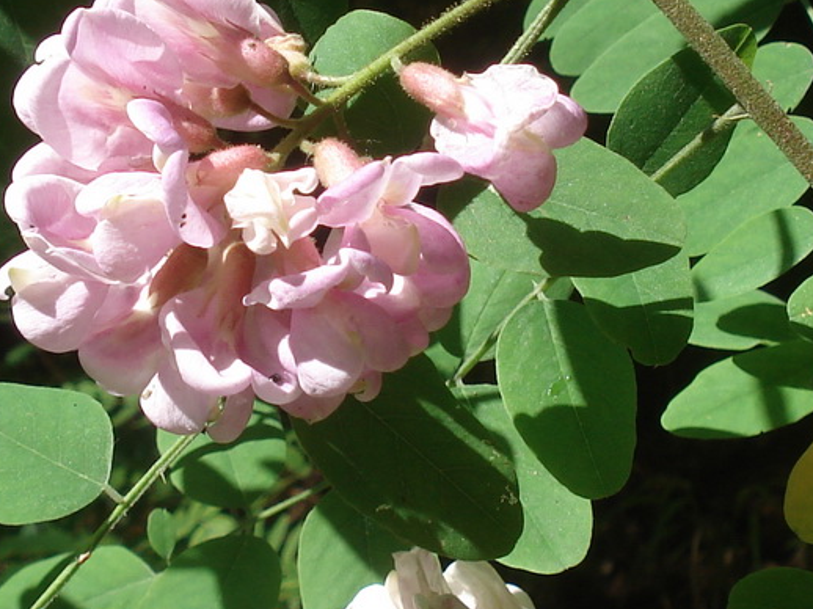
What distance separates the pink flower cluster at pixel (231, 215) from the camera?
Roughly 191 mm from the viewpoint.
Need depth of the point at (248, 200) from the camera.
189 mm, roughly.
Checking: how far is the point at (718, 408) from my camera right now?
The depth is 264 mm.
